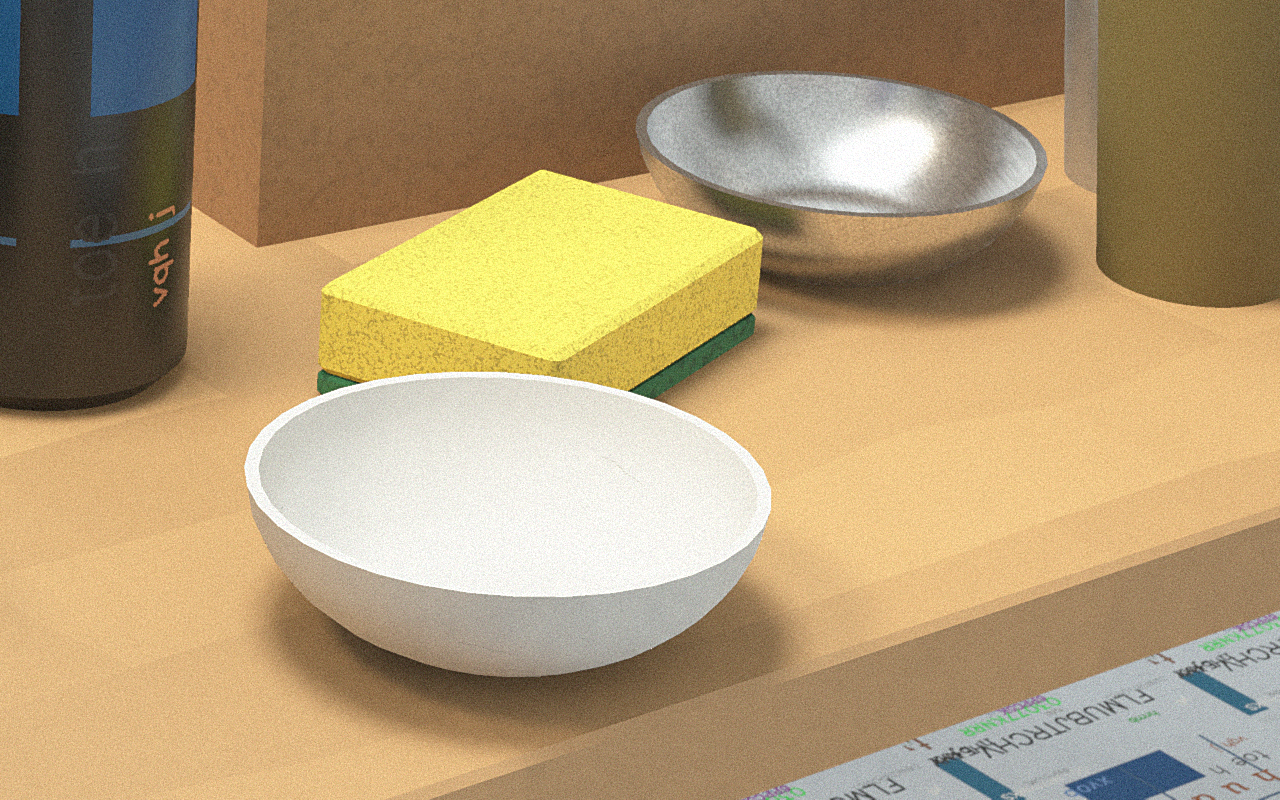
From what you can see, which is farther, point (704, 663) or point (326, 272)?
point (326, 272)

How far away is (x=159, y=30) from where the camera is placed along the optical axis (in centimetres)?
98.5

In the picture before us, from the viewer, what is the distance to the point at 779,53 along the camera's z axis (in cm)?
120.7

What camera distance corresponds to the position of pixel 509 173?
1164 mm

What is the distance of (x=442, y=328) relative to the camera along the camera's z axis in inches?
39.78

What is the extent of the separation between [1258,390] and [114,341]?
294 mm

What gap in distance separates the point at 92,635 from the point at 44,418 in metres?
0.11

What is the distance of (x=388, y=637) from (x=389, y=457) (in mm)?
84

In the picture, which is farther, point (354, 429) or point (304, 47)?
point (304, 47)

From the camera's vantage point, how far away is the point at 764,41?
3.944ft

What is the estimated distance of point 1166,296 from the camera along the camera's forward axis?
113.5cm

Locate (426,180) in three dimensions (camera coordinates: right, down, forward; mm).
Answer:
(-58, -59, 1147)

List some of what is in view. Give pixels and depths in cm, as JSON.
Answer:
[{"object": "bowl", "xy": [842, 168], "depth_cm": 118.0}]

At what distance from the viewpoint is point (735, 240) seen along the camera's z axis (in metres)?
1.07

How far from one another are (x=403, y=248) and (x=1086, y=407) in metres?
0.18

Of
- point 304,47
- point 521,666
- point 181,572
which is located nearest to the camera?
point 521,666

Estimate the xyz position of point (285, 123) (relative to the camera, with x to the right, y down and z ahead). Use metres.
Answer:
(-0.093, -0.073, 1.111)

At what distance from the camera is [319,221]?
1.13 m
